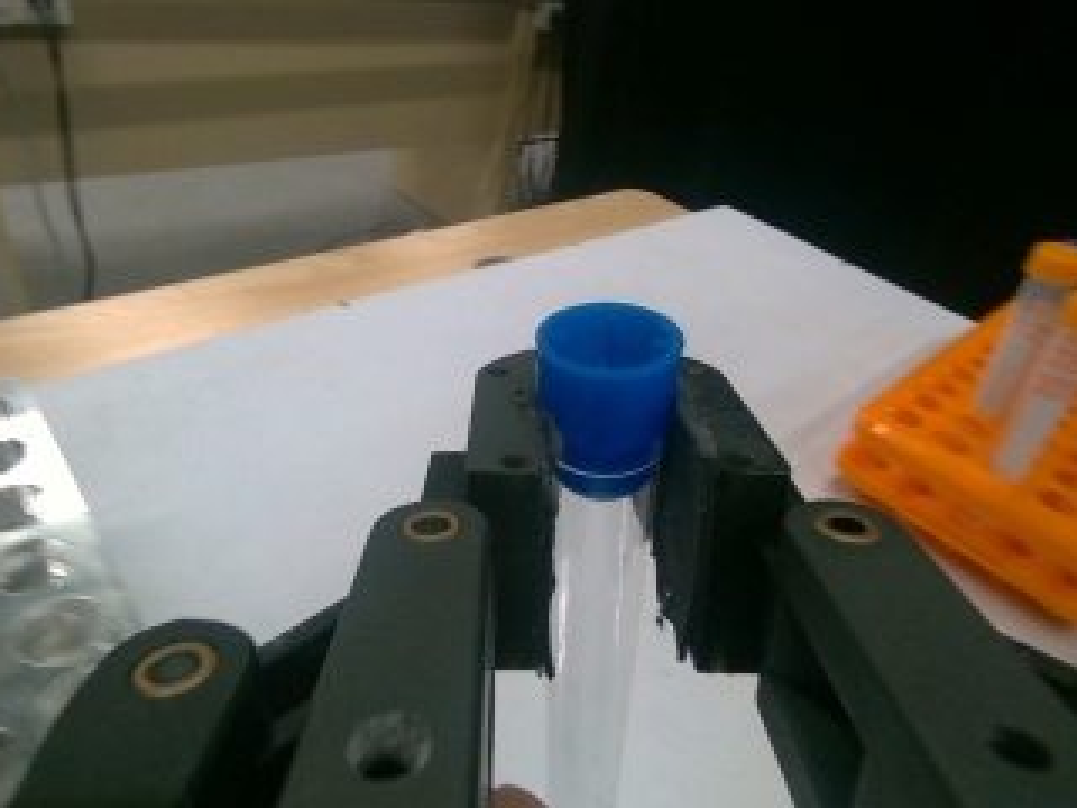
- What's the grasp width for the blue cap seen at <610, 345>? Reply in plain English.
- Somewhere near 0.7in.
- The blue cap seen at <610, 345> and the tube seen at <1061, 260>: which one is nearer to the camera? Reply in plain English.
- I'd say the blue cap.
- what length is the blue cap seen at <610, 345>
Reply in plain English.
- close to 1.0in
- What's the range from the camera to the orange rack seen at <1071, 533>? Reply in plain English.
- I'd estimate 11.3in.
